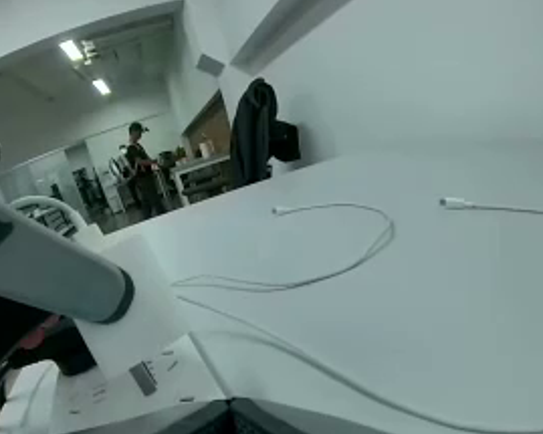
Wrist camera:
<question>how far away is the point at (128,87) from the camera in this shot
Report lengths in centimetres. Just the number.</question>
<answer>447.1</answer>
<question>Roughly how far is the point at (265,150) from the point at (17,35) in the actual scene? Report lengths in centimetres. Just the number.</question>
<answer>247.1</answer>
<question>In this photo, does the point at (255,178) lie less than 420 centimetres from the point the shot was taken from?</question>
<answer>yes</answer>
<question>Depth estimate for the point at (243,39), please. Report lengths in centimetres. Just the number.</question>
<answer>208.8</answer>
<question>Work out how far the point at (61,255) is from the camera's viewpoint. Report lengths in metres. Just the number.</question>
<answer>0.097</answer>
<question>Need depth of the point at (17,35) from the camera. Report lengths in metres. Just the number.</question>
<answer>1.951</answer>
